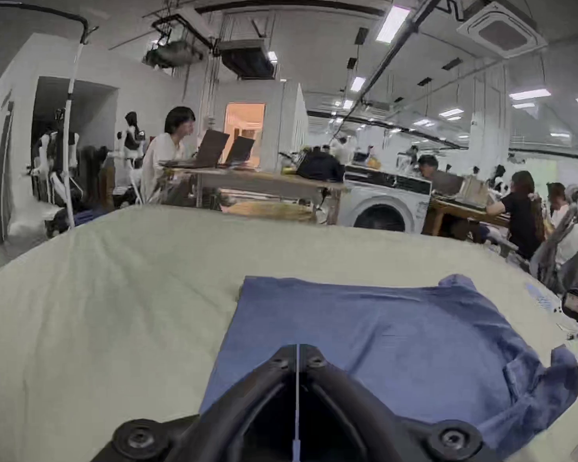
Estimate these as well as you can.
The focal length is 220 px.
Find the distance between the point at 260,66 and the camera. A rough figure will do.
I'd estimate 451 cm.
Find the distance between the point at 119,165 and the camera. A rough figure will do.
I'd estimate 344 cm.
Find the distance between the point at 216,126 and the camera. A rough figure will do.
I'd estimate 563 cm.
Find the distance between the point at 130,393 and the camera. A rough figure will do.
I'd estimate 17 cm.
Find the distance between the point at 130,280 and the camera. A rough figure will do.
I'd estimate 38 cm.
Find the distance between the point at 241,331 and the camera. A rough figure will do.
I'd estimate 31 cm.
